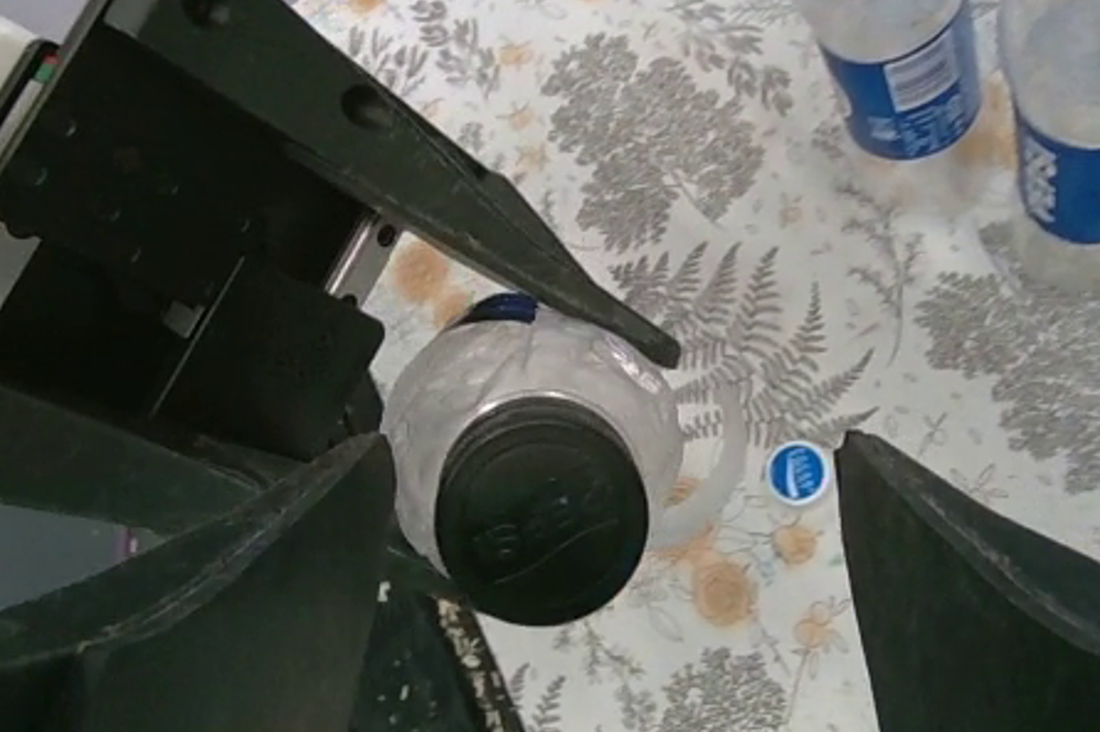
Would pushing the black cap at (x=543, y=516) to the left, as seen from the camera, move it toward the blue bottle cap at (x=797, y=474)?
no

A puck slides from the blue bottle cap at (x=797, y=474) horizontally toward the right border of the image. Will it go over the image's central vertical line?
no

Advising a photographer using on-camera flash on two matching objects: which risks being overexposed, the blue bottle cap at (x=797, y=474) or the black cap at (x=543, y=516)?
the black cap

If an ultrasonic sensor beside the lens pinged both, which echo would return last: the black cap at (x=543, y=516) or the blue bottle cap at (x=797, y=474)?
the blue bottle cap

